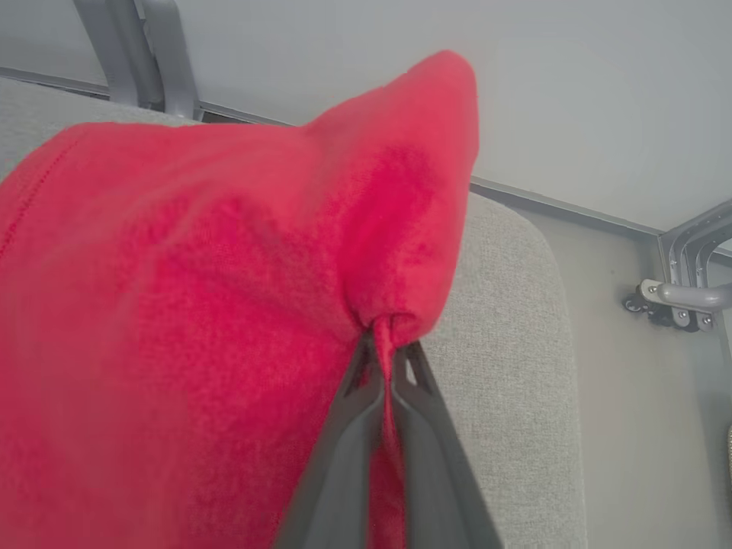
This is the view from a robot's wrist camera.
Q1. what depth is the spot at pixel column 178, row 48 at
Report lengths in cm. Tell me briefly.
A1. Looks like 47.3 cm.

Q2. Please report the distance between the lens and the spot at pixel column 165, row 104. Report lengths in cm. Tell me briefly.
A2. Approximately 55.3 cm.

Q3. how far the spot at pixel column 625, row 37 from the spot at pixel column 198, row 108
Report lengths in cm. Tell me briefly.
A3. Somewhere around 56.3 cm.

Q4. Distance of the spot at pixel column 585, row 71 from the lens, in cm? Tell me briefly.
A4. Somewhere near 43.0 cm.

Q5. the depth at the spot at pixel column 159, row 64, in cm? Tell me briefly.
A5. Roughly 49.6 cm from the viewpoint.

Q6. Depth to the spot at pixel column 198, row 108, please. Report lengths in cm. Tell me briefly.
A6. Around 56.9 cm.

